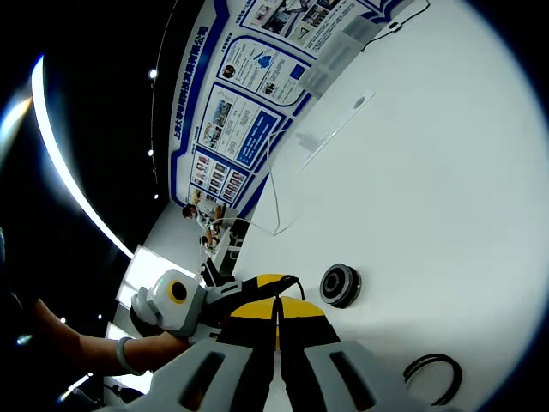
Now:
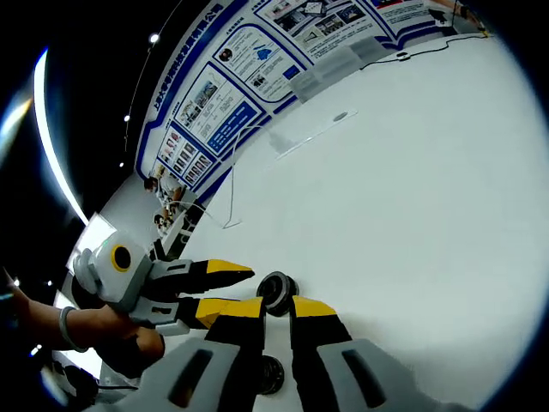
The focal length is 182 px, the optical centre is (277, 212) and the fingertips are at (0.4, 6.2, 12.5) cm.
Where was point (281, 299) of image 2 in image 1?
[345, 290]
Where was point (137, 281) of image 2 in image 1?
[195, 309]
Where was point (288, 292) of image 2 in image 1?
[351, 282]
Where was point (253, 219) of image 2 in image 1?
[302, 219]
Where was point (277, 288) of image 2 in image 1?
[340, 280]
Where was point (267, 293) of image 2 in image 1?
[330, 286]
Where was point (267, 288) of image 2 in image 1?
[329, 282]
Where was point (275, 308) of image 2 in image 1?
[341, 300]
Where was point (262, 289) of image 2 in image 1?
[325, 284]
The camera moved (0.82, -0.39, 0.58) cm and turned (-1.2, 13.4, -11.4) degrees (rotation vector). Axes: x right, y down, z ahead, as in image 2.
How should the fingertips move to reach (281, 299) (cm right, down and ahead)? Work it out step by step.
Same point in image 1: (345, 290)
Lens distortion: too large to triangulate
Estimated depth ≈ 14.8 cm
Right of the camera ≈ 0.4 cm
Down from the camera ≈ 7.7 cm
Offset = (right, down, depth) − fingertips = (0.4, 7.7, 14.8) − (0.4, 6.2, 12.5) = (0.0, 1.5, 2.3) cm
Is that point where the fingertips would close? no
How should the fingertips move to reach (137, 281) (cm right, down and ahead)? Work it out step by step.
Same point in image 1: (195, 309)
Lens distortion: too large to triangulate
Estimated depth ≈ 13.8 cm
Right of the camera ≈ -14.7 cm
Down from the camera ≈ 7.3 cm
Offset = (right, down, depth) − fingertips = (-14.7, 7.3, 13.8) − (0.4, 6.2, 12.5) = (-15.1, 1.1, 1.3) cm
Is that point where the fingertips would close? no
